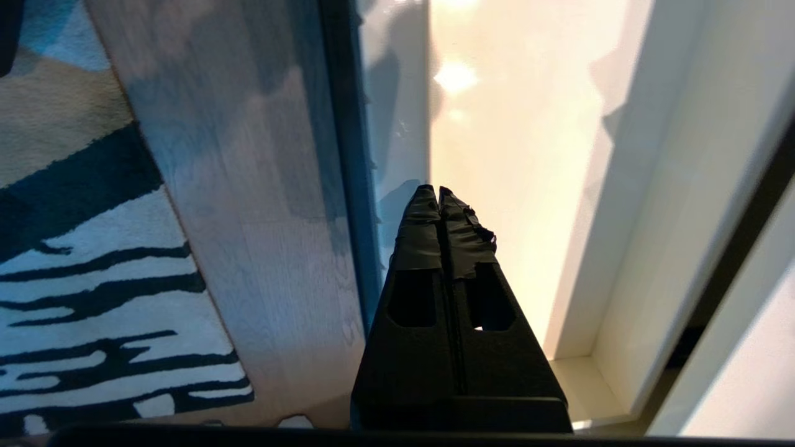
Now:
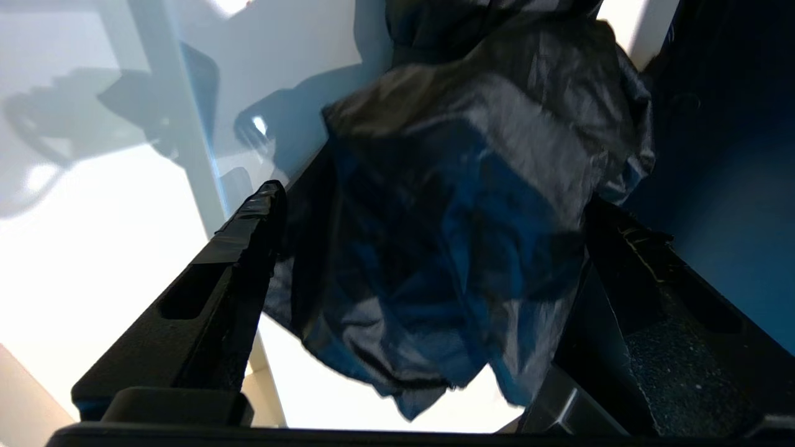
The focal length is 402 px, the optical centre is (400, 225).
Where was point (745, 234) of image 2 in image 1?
out of view
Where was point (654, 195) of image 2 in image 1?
out of view
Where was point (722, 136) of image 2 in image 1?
out of view
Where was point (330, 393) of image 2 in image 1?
[744, 401]
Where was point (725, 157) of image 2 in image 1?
out of view
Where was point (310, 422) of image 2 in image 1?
[706, 425]
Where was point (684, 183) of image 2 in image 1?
out of view
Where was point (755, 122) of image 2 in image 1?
out of view
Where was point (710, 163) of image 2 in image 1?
out of view
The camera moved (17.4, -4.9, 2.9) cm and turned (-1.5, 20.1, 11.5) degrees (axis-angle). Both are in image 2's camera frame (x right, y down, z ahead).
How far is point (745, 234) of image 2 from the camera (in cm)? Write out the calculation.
Match in image 1: out of view, so can't triangulate
Depth by eye ≈ 34.9 cm
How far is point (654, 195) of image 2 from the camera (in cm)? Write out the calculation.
Match in image 1: out of view, so can't triangulate
Depth by eye ≈ 39.9 cm
